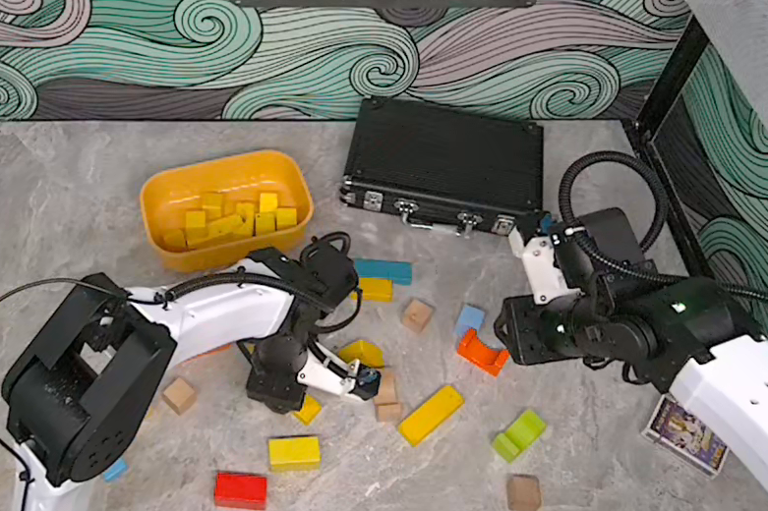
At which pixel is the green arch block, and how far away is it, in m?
(527, 430), 0.876 m
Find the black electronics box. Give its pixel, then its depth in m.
(411, 161), 1.121 m
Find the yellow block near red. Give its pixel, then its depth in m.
(286, 454), 0.840 m
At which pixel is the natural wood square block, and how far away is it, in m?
(416, 314), 0.973 m
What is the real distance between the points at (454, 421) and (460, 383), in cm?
5.0
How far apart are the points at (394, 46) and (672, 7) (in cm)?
42.5
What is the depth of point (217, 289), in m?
0.613
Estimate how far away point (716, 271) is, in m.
1.094
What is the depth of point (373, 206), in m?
1.095
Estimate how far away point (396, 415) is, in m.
0.891
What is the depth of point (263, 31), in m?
1.149
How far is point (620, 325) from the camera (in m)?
0.544
